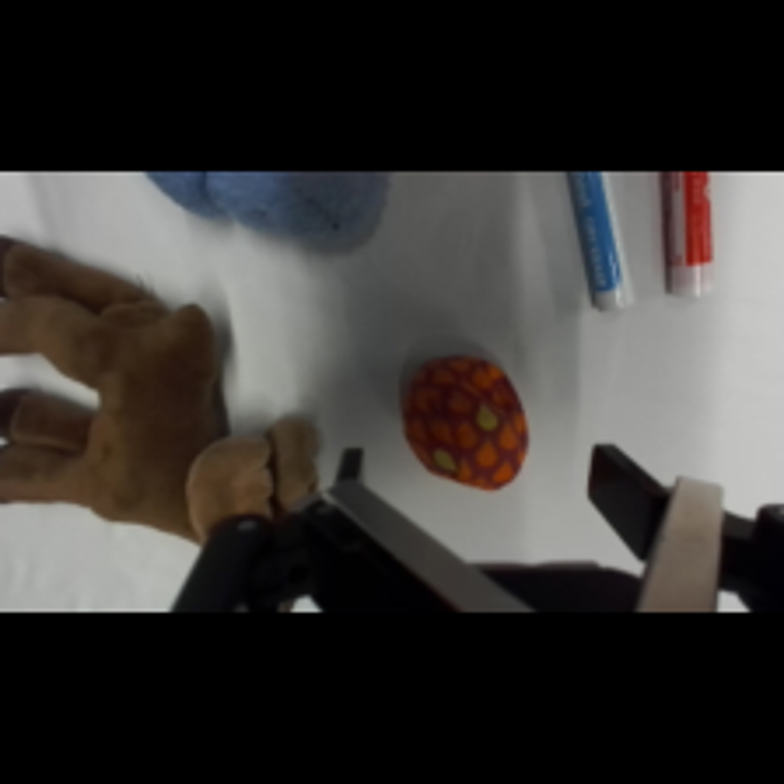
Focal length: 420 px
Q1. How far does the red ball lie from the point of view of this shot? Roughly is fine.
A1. 0.20m

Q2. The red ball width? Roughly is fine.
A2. 0.06m

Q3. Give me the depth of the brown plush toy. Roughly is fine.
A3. 0.19m

